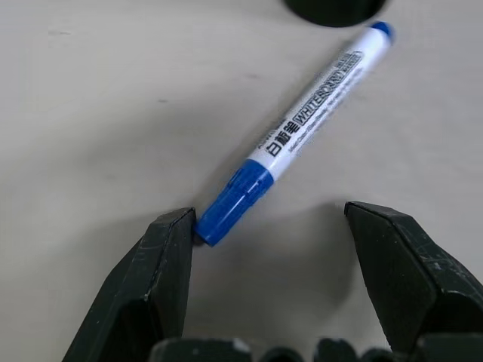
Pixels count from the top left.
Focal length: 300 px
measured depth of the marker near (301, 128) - 11 centimeters
